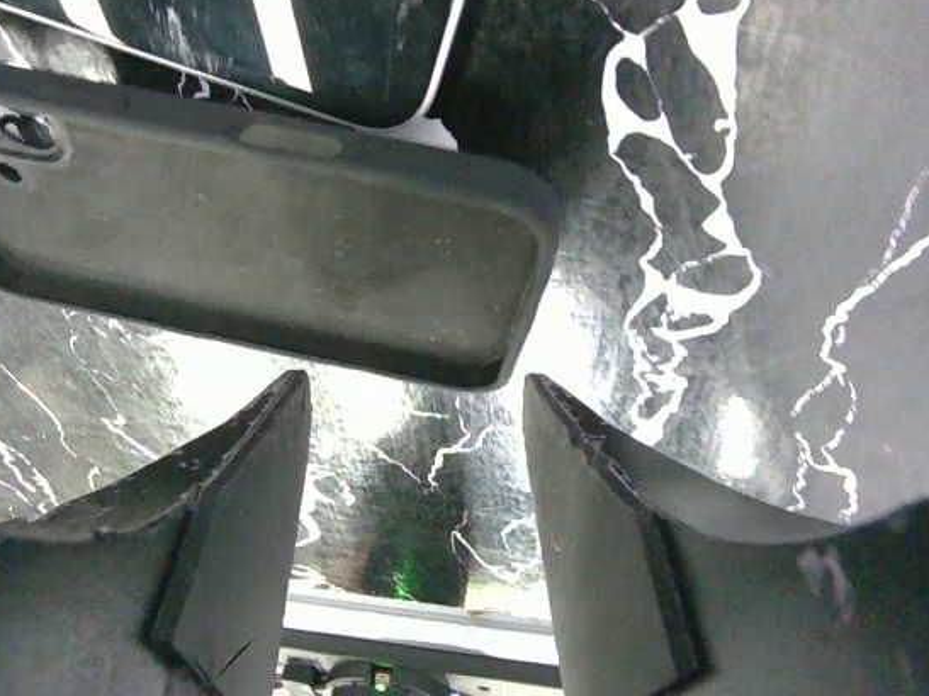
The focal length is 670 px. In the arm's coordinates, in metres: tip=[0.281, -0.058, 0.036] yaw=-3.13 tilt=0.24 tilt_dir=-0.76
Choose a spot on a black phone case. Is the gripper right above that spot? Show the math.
Black phone case: pixel (323, 241)
Going straight down, the gripper lands at: (431, 314)
Error right in the picture ≈ -0.025 m
Error up in the picture ≈ 0.020 m
Picture right, in the arm's axes = (cos(yaw), sin(yaw)) = (cos(-3.13), sin(-3.13)) = (-1.000, -0.012)
Picture up, in the arm's axes = (-sin(yaw), cos(yaw)) = (0.012, -1.000)
Move = error right · picture right + error up · picture up = -0.025 · (-1.000, -0.012) + 0.020 · (0.012, -1.000) = (0.025, -0.020) m
Target = tip + move = (0.281, -0.058) + (0.025, -0.020) = (0.306, -0.078) m
Length of the move = √(0.025² + (-0.020)²) = 0.032 m
Lined up (within 0.02 m)? 0.032 ≥ 0.02, so no
